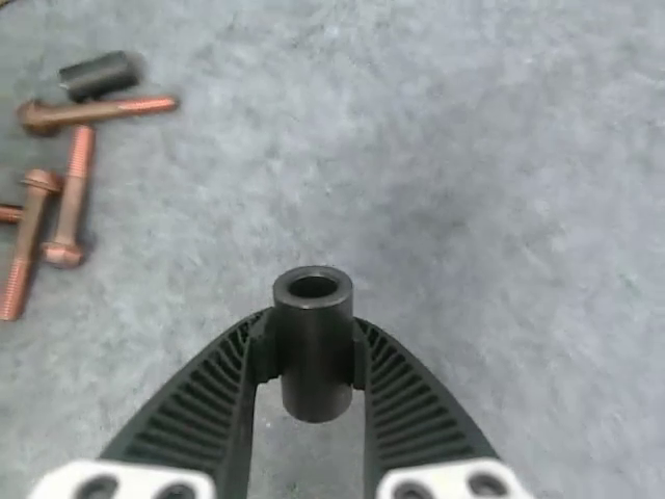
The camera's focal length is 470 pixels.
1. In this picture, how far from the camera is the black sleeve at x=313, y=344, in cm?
11.8 cm.
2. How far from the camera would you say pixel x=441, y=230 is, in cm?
26.0 cm.
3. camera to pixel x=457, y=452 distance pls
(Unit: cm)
8.3 cm.
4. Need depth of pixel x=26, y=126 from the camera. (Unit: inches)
9.4 in.
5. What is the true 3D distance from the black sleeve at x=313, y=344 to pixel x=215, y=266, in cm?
14.2 cm.
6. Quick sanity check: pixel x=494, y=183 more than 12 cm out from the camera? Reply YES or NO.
YES.
